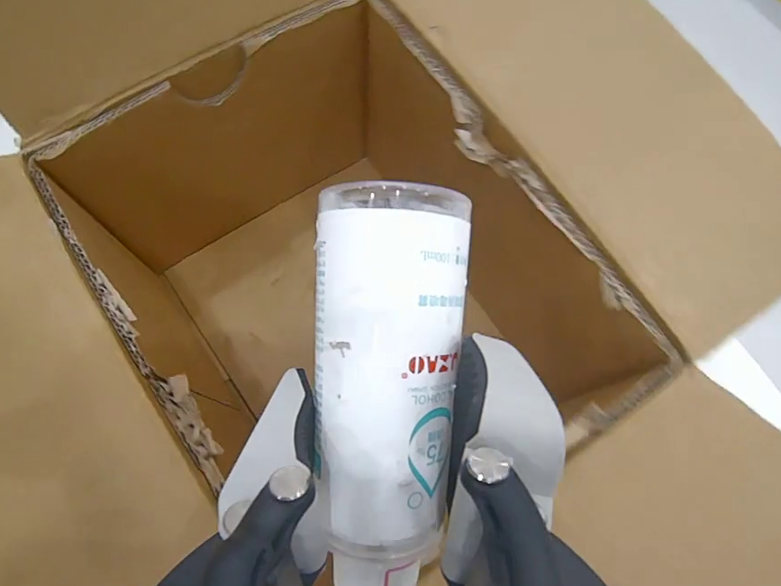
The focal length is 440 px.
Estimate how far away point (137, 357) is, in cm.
21.4
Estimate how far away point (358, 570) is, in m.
0.114
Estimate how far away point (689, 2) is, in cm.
139.3
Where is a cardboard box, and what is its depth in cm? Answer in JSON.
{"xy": [187, 50], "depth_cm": 23.5}
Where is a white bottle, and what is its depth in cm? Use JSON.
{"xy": [392, 248], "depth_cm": 9.8}
